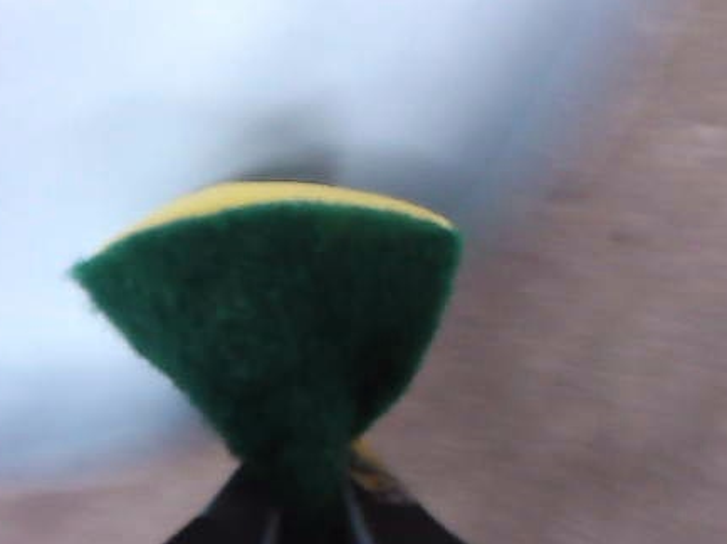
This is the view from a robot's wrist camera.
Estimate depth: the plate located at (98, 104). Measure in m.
About 0.181 m
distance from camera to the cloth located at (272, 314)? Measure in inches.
About 4.3 in
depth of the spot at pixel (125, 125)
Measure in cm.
About 18.3 cm
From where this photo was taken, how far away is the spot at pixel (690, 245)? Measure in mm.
About 238 mm
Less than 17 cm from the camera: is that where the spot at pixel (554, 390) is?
No
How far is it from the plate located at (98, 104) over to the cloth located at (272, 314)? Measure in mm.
About 99 mm
